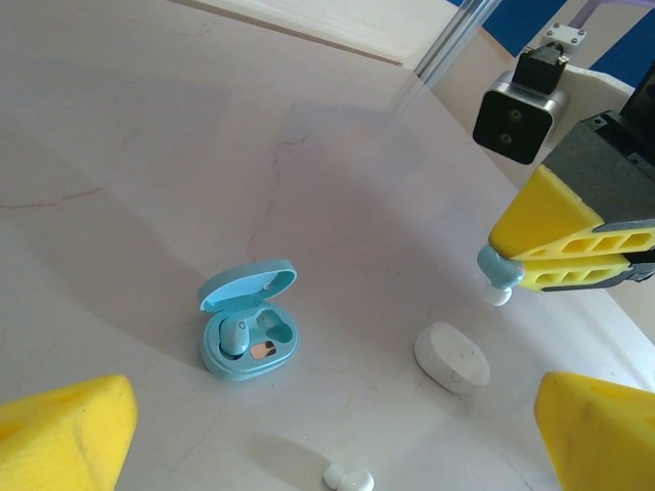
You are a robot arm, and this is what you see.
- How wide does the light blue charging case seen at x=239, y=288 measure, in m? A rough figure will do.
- Just about 0.05 meters.
